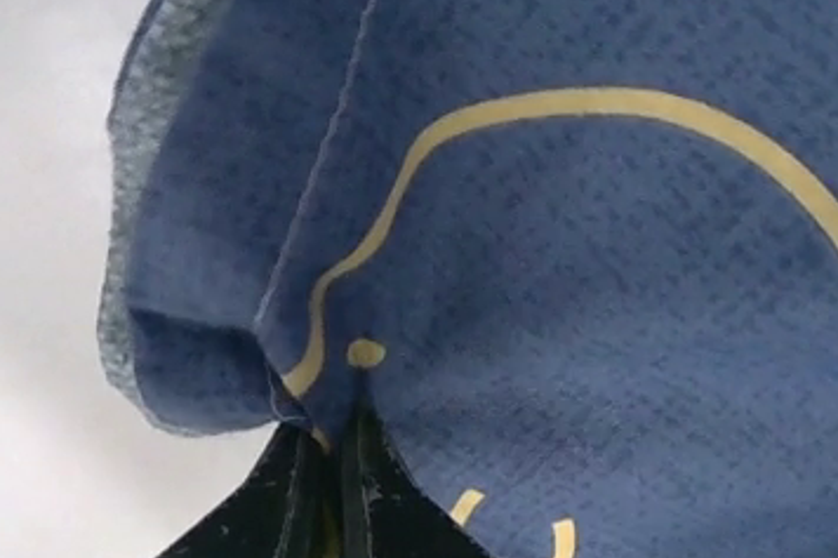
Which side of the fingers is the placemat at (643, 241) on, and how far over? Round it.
5 centimeters right
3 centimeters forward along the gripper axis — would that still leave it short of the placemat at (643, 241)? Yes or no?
No
